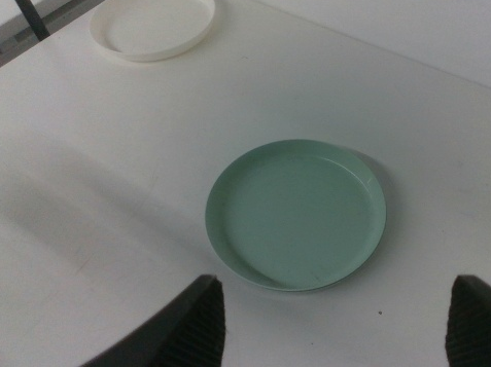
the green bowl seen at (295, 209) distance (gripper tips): 376 mm
